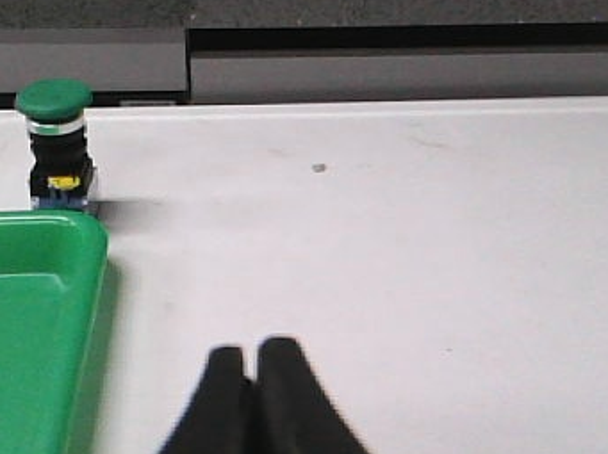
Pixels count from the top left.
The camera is 256 mm above the table.
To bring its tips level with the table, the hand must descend 171 mm.
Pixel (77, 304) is 24 mm above the table.
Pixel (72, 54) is 35 mm above the table.
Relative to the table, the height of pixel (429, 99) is 0 mm.
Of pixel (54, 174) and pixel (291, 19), pixel (54, 174) is lower.
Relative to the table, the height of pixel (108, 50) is 38 mm.
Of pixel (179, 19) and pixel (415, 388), pixel (415, 388) is lower.
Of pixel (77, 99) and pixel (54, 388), pixel (77, 99) is higher.
